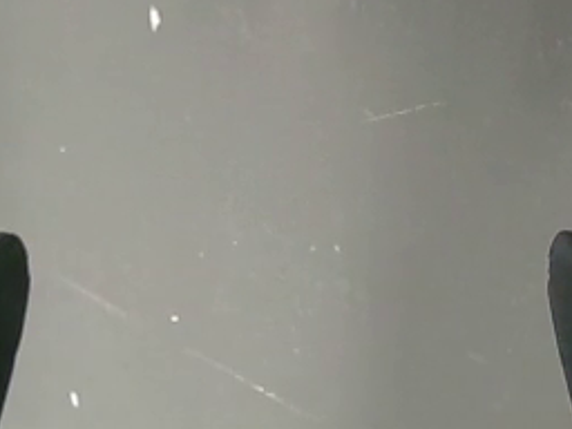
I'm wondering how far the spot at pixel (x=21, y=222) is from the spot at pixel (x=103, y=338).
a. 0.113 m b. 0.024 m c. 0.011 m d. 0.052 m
d.
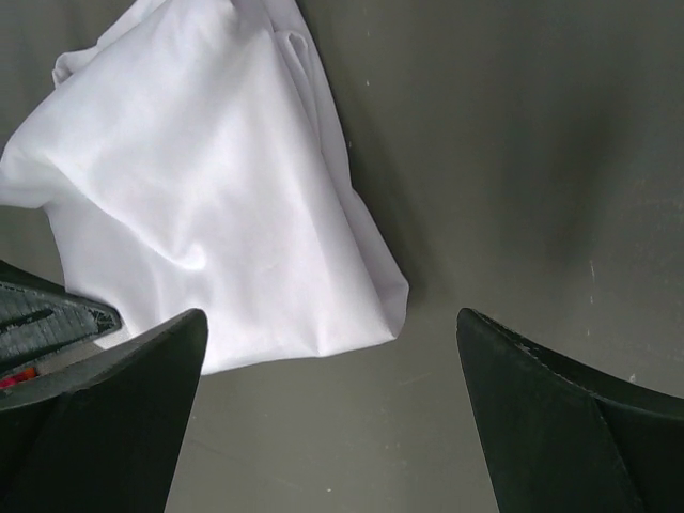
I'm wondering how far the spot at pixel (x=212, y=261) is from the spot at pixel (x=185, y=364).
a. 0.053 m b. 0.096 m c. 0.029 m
b.
